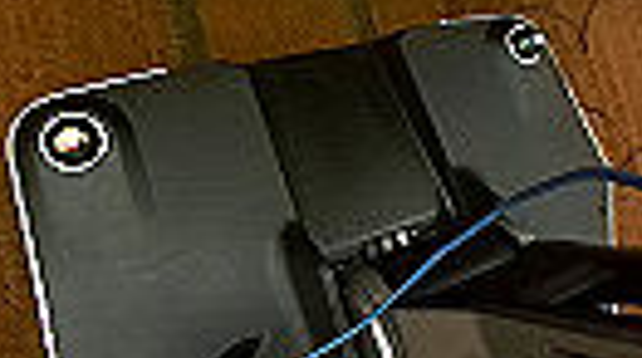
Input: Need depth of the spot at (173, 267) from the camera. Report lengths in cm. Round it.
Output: 41
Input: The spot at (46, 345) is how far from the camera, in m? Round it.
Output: 0.38
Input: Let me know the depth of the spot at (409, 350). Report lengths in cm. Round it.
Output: 33
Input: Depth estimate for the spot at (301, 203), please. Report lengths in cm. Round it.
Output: 48
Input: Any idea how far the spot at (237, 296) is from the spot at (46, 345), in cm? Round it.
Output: 16
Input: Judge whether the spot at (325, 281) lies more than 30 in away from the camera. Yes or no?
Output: No
